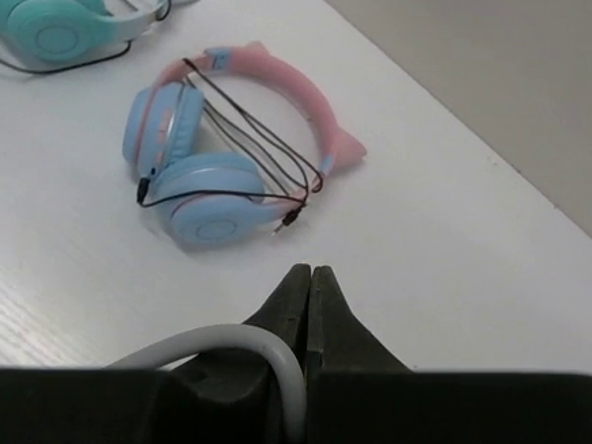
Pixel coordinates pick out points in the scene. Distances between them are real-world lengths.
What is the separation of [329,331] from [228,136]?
43.1 centimetres

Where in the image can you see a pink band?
[299,88]

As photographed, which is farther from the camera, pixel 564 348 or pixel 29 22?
pixel 564 348

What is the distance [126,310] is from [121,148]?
0.475 feet

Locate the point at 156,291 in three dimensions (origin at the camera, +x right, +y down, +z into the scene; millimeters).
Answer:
(-114, 57, 450)

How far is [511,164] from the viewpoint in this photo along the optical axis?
0.630m

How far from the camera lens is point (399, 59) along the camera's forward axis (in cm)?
62.2

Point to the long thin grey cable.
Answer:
(226, 340)

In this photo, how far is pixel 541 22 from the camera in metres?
0.487

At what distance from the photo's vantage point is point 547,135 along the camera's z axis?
0.569m

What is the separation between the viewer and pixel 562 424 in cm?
3.1

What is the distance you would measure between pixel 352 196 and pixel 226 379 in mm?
478

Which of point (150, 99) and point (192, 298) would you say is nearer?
point (150, 99)

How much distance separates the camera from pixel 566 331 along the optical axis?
571mm

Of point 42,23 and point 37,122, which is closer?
point 42,23

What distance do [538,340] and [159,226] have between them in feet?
1.329

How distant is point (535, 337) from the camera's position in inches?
21.86

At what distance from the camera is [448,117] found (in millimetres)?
627

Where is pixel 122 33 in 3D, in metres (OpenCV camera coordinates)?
(-0.157, -0.171, 0.489)
